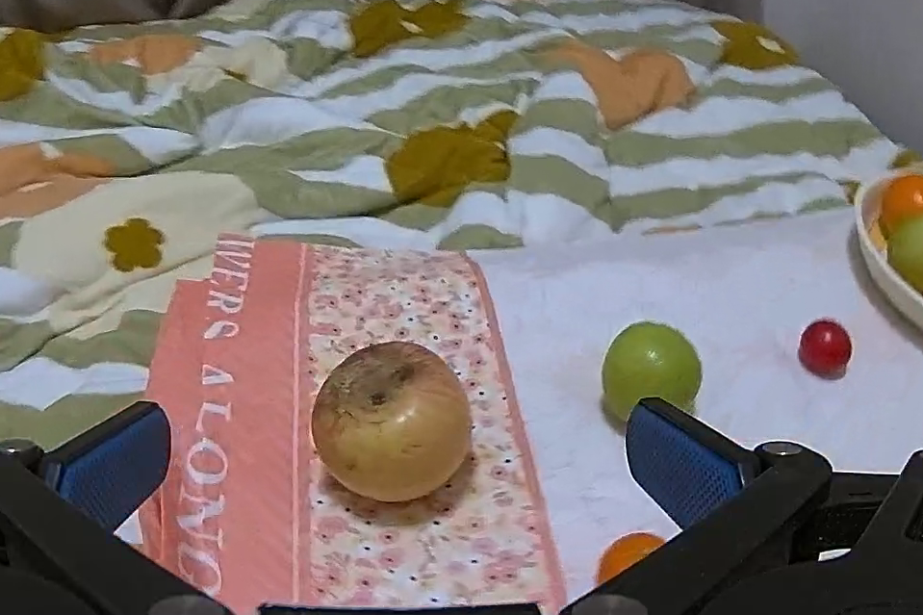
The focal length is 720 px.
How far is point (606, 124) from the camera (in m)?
0.96
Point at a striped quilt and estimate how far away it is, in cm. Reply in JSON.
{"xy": [361, 123], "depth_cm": 94.7}
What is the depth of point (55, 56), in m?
0.97
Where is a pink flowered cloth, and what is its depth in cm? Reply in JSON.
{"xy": [399, 287], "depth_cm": 44.7}
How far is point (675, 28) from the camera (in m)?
1.22
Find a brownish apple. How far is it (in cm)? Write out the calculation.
Pixel: (392, 422)
Edge pixels: (311, 422), (472, 422)
Apparent size = 472 - 311 = 161 px
Actual size ~ 7.0 cm
Distance = focal length * actual size / apparent size = 720 * 7.0 / 161 = 31.3 cm
